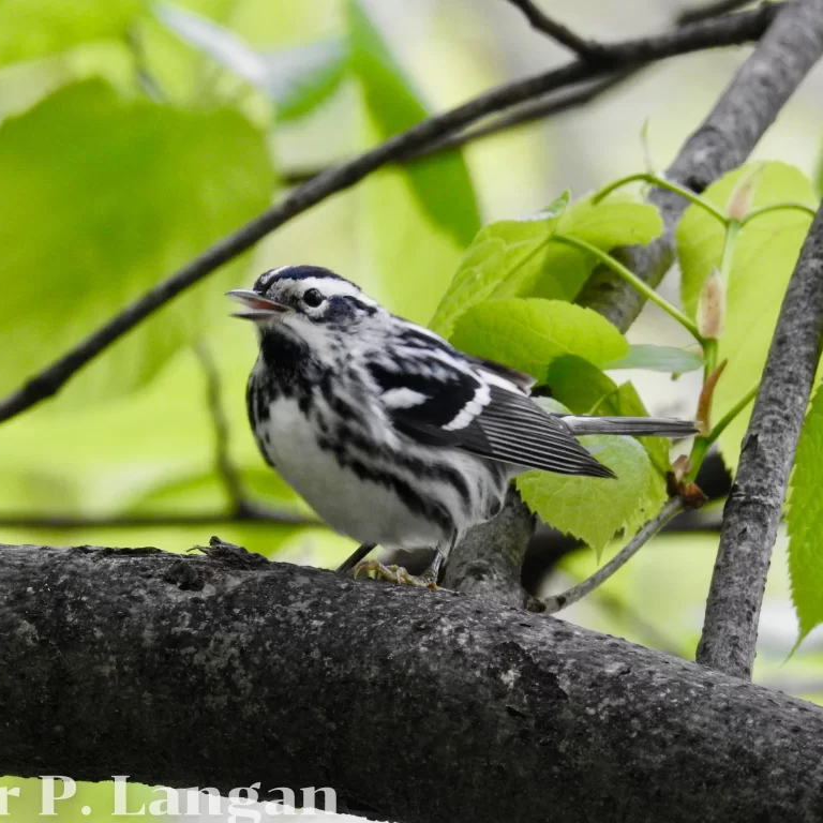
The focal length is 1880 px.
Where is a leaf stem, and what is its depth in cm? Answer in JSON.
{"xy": [633, 282], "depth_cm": 42.2}
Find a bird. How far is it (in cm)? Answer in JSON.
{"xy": [399, 419], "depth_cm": 48.7}
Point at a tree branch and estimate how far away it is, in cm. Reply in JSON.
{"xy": [270, 224], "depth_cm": 48.1}
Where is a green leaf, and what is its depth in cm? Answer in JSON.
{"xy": [101, 229], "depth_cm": 47.2}
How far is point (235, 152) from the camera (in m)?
0.464
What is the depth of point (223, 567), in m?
0.377
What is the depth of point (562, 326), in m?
0.420
